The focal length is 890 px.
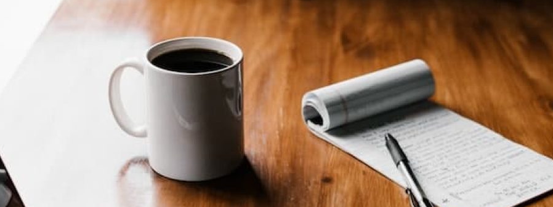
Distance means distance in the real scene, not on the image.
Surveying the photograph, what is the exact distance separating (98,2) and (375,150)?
0.61m

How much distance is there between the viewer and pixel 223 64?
0.83 metres

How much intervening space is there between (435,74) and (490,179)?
277mm

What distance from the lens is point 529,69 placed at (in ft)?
3.61

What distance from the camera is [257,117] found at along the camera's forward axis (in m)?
0.97

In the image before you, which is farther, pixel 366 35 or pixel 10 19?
pixel 10 19

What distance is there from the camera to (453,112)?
979 millimetres

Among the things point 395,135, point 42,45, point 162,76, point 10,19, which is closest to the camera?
point 162,76

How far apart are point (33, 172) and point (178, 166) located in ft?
0.47

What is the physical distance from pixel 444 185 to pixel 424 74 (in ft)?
0.65

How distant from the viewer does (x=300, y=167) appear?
86 cm

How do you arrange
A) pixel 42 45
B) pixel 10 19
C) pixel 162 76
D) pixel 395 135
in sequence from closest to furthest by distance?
pixel 162 76 < pixel 395 135 < pixel 42 45 < pixel 10 19

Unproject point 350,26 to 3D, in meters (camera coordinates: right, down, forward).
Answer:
(0.10, -0.11, 1.24)

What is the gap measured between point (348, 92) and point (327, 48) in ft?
0.74

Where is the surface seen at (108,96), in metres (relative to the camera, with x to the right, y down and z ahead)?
(-0.16, -0.01, 0.87)

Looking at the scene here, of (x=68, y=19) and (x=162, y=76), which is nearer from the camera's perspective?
(x=162, y=76)

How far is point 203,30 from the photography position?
48.3 inches

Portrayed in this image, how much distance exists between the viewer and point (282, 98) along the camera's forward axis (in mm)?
1012

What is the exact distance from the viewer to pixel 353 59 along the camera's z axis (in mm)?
1123

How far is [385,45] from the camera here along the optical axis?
1.17 meters

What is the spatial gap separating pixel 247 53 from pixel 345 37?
0.48ft

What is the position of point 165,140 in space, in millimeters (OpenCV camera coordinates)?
(-102, 34, 819)

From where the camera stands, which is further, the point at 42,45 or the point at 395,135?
the point at 42,45
